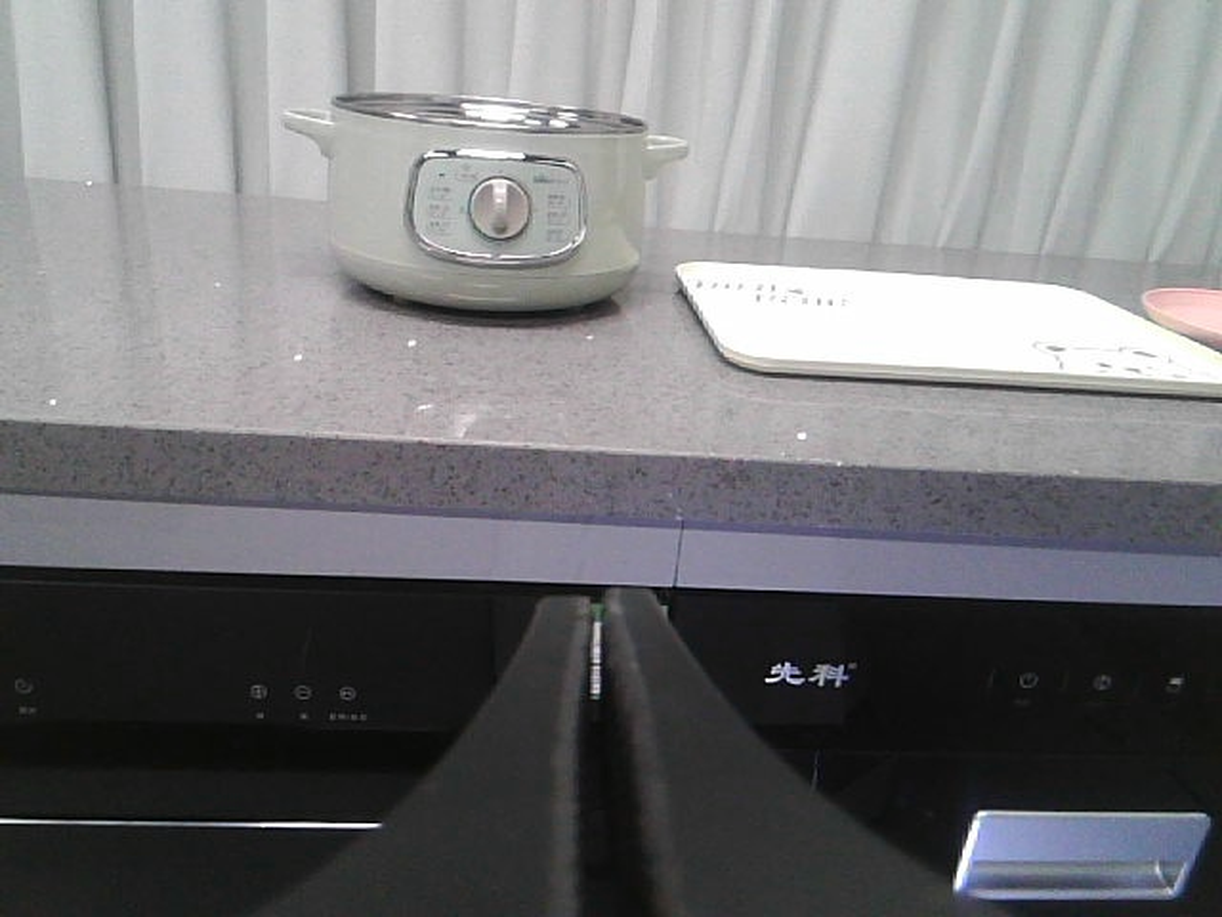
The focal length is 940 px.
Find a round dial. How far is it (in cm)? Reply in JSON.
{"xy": [499, 209], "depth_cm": 60.8}
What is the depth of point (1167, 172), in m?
1.095
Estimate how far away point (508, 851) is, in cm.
6.5
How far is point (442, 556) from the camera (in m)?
0.510
